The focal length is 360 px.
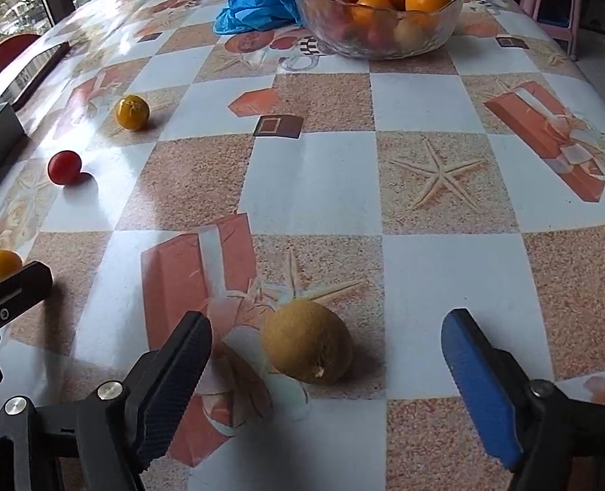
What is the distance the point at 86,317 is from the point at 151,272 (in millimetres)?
38

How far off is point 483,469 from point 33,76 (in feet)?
1.763

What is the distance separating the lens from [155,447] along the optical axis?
6.8cm

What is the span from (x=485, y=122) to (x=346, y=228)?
11.0 cm

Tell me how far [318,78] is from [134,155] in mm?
128

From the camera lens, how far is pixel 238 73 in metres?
0.237

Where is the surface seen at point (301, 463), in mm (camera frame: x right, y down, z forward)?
(-1, 71, 102)

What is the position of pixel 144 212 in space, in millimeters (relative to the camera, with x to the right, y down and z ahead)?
(-80, -15, 169)

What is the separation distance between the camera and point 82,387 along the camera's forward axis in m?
0.121

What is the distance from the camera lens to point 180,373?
0.295 ft

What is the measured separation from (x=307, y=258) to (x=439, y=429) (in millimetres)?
82

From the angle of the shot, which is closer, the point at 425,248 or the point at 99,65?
the point at 425,248

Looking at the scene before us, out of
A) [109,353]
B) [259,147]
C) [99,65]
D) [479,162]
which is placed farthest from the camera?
[99,65]

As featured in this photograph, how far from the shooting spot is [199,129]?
0.203m

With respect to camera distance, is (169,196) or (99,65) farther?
(99,65)

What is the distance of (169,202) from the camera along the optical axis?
17.1 centimetres

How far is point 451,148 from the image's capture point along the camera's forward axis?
0.170 m

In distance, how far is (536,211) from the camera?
0.141 meters

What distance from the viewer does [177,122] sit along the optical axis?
21.1 cm

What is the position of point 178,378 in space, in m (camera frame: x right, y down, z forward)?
(-0.033, 0.036, 0.088)

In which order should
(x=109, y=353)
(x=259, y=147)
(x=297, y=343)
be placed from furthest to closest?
(x=259, y=147) → (x=109, y=353) → (x=297, y=343)

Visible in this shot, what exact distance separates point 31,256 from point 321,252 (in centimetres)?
16.4

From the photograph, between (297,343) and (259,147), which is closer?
(297,343)
